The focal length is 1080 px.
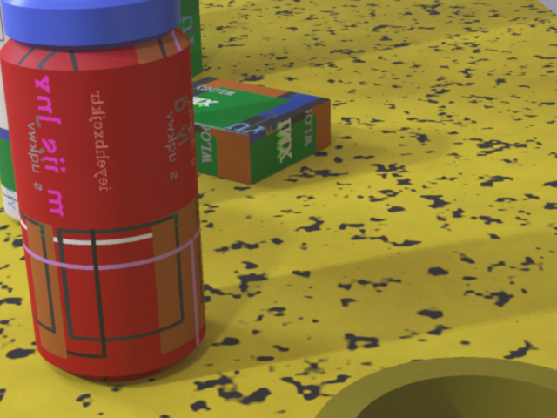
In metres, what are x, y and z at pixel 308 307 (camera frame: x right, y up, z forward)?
(0.012, -0.038, 0.420)

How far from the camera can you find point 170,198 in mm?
351

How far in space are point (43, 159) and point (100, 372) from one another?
76mm

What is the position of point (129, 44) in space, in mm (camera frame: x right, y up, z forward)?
(-46, 50, 329)

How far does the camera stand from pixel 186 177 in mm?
357

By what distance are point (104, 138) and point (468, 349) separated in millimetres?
152

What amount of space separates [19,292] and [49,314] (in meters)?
0.08

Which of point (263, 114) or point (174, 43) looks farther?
point (263, 114)

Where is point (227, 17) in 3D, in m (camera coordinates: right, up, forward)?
(-0.042, 0.158, 0.893)

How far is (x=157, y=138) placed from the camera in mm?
340

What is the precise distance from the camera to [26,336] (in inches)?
15.90

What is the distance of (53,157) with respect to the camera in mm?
337

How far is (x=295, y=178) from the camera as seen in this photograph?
54.8 cm

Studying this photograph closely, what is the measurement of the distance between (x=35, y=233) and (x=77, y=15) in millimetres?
77

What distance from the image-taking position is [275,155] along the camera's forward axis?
0.55 metres

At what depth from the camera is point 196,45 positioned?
72.5 cm

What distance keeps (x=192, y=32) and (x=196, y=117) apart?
0.18m

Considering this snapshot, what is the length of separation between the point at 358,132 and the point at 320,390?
0.27m

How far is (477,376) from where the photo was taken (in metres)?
0.33
